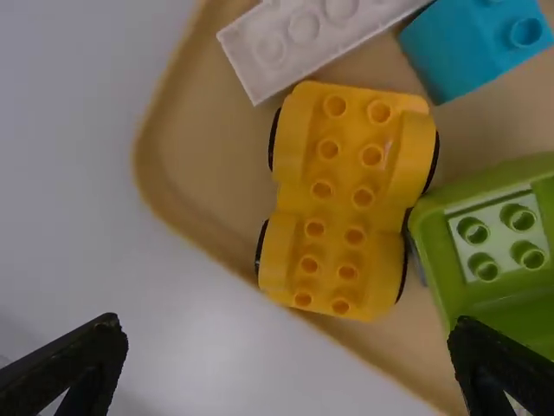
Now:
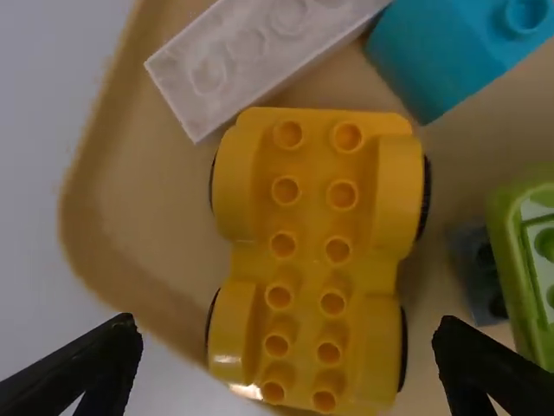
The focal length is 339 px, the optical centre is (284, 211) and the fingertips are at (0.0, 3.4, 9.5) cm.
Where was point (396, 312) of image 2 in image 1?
[400, 247]
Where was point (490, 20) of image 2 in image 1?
[497, 33]
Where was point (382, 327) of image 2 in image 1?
[389, 256]
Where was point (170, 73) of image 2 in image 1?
[237, 45]
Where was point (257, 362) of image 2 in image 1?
[294, 277]
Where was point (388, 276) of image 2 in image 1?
[398, 220]
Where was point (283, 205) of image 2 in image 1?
[325, 161]
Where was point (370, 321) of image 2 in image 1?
[381, 252]
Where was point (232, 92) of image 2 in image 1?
[289, 66]
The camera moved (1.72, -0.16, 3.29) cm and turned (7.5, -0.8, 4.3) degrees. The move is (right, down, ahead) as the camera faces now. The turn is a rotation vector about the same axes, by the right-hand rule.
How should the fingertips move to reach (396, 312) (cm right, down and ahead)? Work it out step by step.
In image 1: (400, 247)
Lens distortion: small
Corrected for the turn = (400, 247) rotated by (-7.5, 0.8, -4.3) degrees = (412, 284)
Parallax in y = 284 - 312 = -28 px
Pixels from centre = 284 - 211 = 73 px
Depth = (focal length * move down - pixels from centre * move ahead) / parallax = (339 * (-0.16) - 73 * 3.29) / (-28) = (-54.24 - 240.17) / (-28) = -294.41 / (-28) = 10.5 cm
Right of the camera = (x - centre x) * depth / focal length = (396 - 284) * 10.5 / 339 = 3.5 cm
Down from the camera = (y - centre y) * depth / focal length = (312 - 211) * 10.5 / 339 = 3.1 cm
Offset = (right, down, depth) - fingertips = (3.5, 3.1, 10.5) - (0.0, 3.4, 9.5) = (3.5, -0.3, 1.0) cm
Between the fingers? maybe
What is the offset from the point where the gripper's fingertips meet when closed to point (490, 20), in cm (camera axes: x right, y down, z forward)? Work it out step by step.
In image 1: (497, 33)
Lens distortion: small
Corrected for the turn = (497, 33) rotated by (-7.5, 0.8, -4.3) degrees = (479, 71)
Parallax in y = 71 - 20 = 51 px
Pixels from centre = 71 - 211 = -140 px
Depth = (focal length * move down - pixels from centre * move ahead) / parallax = (339 * (-0.16) - (-140) * 3.29) / 51 = (-54.24 - (-460.6)) / 51 = 406.36 / 51 = 8.0 cm
Right of the camera = (x - centre x) * depth / focal length = (490 - 284) * 8.0 / 339 = 4.9 cm
Down from the camera = (y - centre y) * depth / focal length = (20 - 211) * 8.0 / 339 = -4.5 cm
Offset = (right, down, depth) - fingertips = (4.9, -4.5, 8.0) - (0.0, 3.4, 9.5) = (4.9, -7.9, -1.5) cm
Between the fingers? no
